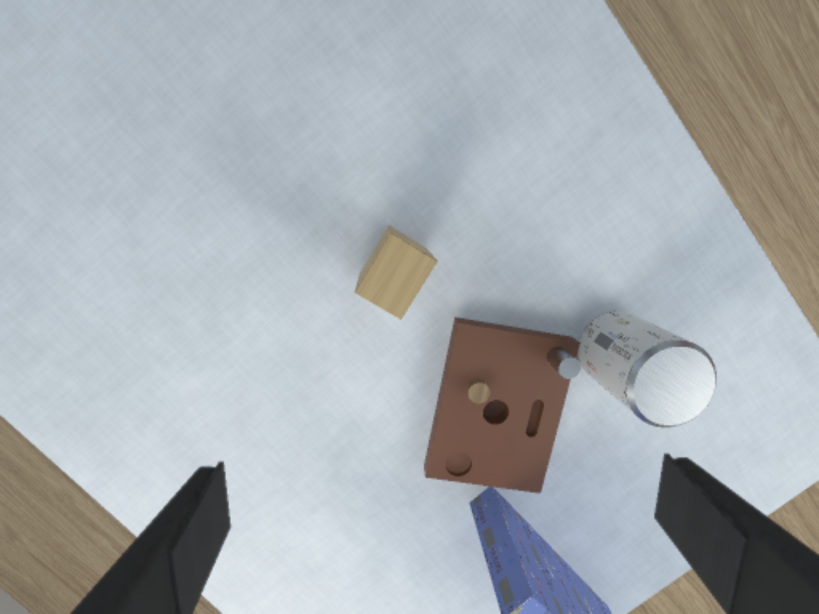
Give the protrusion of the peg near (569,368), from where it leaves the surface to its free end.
3.4 cm.
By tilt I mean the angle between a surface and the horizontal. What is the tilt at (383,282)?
0°.
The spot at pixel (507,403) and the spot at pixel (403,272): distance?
19.2 cm.
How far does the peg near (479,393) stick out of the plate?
1.2 cm.
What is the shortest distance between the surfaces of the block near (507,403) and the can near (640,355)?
0.6 cm.
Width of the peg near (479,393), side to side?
2.1 cm.
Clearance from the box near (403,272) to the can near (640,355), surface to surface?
17.5 cm.
